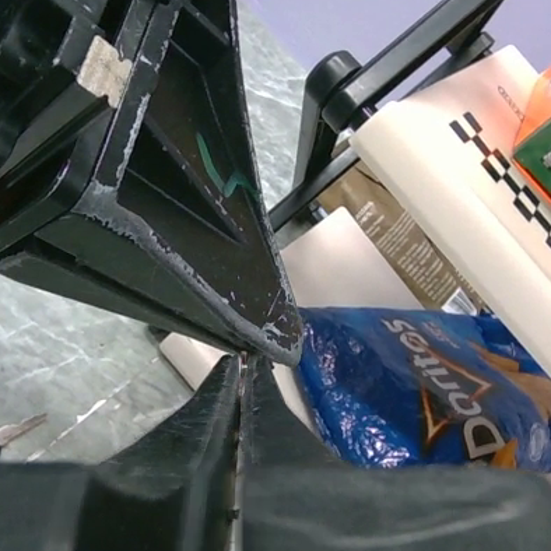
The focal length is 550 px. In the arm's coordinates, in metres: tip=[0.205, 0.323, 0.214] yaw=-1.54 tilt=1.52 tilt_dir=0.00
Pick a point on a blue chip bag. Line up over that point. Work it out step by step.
Blue chip bag: pixel (406, 386)
Going straight down, the gripper lands at: (242, 368)
Error right in the image ≈ 0.200 m
Error up in the image ≈ 0.108 m (measured parallel to the ground, though from here the point appears below the landing spot)
Image right, in the arm's axes = (cos(yaw), sin(yaw)) = (cos(-1.54), sin(-1.54)) = (0.031, -1.000)
Image up, in the arm's axes = (-sin(yaw), cos(yaw)) = (1.000, 0.031)
Move = error right × image right + error up × image up = 0.200 × (0.031, -1.000) + 0.108 × (1.000, 0.031) = (0.114, -0.197) m
New position = tip + move = (0.205, 0.323) + (0.114, -0.197) = (0.319, 0.126) m
Distance to move = √(0.114² + (-0.197)²) = 0.228 m
Lined up before the move (within 0.02 m)? 0.228 ≥ 0.02, so no
